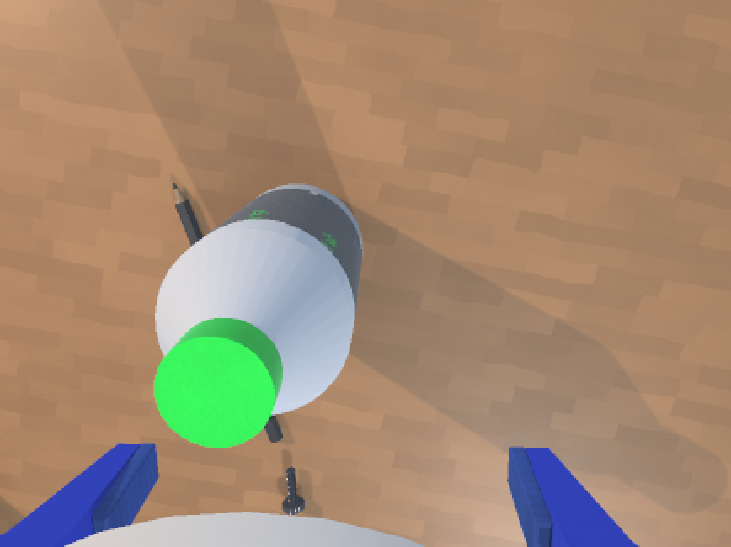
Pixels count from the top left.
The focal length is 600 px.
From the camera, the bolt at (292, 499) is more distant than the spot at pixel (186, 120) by 2 inches.
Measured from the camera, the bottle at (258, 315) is 6 inches away.
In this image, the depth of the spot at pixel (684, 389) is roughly 12 inches.
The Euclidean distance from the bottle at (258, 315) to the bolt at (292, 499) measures 8 inches.
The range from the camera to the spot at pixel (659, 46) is 10 inches.
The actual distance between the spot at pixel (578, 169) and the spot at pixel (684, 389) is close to 5 inches.
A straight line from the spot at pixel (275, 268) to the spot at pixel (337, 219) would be 3 inches long.
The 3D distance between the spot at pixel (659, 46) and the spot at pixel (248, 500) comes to 12 inches.
